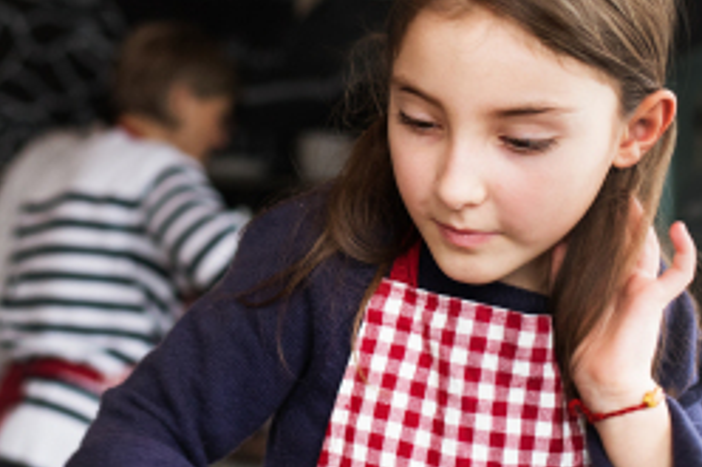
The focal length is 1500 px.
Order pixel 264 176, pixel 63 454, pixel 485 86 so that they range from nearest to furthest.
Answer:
1. pixel 485 86
2. pixel 63 454
3. pixel 264 176

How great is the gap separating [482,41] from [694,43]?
1747 millimetres

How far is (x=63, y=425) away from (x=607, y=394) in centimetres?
118

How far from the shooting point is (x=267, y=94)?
3.94 metres

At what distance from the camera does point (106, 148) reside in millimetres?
1894

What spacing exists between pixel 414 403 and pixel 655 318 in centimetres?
17

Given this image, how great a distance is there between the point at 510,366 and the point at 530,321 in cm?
3

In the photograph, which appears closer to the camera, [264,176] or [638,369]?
[638,369]

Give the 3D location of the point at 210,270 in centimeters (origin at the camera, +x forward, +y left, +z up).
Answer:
(172, 16, -4)

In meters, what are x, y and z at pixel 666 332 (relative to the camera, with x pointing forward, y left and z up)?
(0.87, -0.18, -0.05)

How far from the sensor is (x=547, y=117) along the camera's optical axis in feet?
2.53

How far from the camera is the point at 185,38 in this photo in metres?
2.04

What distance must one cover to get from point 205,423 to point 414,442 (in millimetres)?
136

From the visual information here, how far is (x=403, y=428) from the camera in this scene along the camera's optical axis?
894 mm

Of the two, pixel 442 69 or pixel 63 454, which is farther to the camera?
pixel 63 454

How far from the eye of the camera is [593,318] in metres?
0.83

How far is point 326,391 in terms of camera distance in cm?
90

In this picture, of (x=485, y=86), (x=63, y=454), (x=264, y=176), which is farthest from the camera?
(x=264, y=176)

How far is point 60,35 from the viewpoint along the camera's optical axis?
3.78 m

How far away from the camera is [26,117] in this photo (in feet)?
12.2

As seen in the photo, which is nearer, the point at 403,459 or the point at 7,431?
the point at 403,459

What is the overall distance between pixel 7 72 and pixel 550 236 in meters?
3.09

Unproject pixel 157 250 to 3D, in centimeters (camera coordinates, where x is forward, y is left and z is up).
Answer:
(186, 24, -2)
